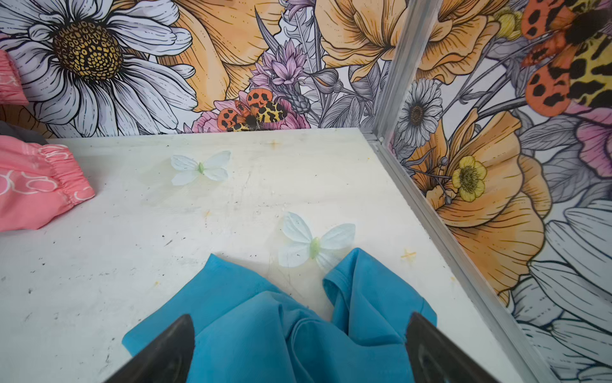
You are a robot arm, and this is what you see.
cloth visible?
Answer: Yes
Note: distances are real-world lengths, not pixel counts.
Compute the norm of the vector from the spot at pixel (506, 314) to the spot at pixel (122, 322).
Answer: It's about 46.1 centimetres.
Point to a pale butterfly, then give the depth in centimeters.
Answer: (315, 243), 28.8 centimetres
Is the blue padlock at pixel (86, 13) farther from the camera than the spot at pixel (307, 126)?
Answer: I can't tell, because I don't see any blue padlock.
